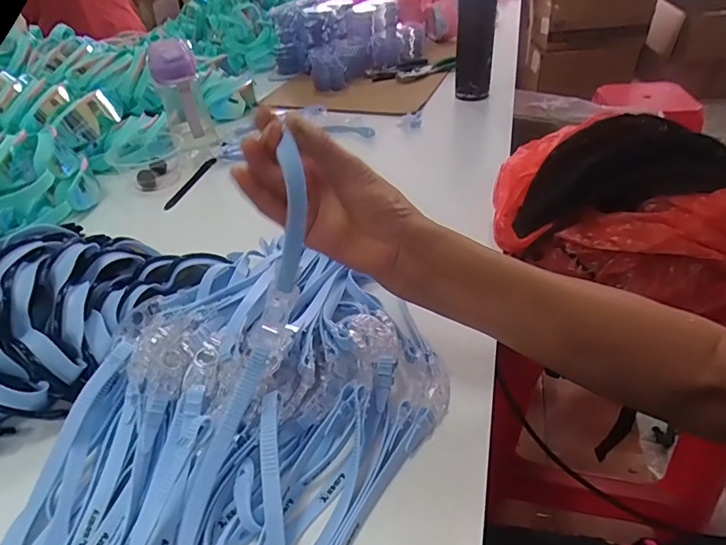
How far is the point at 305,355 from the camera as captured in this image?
0.40m

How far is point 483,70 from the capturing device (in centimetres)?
89.8

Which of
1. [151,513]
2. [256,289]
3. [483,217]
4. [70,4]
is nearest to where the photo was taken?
[151,513]

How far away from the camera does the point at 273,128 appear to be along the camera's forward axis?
0.957ft

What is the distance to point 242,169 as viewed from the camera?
309 millimetres

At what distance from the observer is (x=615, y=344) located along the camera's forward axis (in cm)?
35.9

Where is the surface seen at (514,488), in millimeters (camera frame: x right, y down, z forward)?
(213, 303, 685)

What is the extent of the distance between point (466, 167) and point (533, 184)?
1.377ft

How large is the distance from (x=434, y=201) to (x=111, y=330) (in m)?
0.70

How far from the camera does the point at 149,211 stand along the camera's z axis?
2.584 feet

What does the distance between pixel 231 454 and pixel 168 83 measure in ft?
2.05

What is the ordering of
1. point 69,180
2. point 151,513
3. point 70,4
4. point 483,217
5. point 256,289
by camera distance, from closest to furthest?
point 151,513 < point 256,289 < point 69,180 < point 483,217 < point 70,4

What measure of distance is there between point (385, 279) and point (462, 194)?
2.144ft

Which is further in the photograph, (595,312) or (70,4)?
(70,4)

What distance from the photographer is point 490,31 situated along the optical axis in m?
0.83

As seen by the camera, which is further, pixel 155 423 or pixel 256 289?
pixel 256 289

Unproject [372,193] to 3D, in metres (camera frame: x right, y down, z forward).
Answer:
(0.007, -0.054, 0.336)

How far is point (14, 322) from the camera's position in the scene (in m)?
0.41

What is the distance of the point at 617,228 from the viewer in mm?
449

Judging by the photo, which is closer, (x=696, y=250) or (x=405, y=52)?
(x=696, y=250)

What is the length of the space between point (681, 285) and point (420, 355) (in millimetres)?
253

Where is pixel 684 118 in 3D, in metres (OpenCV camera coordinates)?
(1.070, -0.513, 1.622)

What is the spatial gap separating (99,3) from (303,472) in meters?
1.87
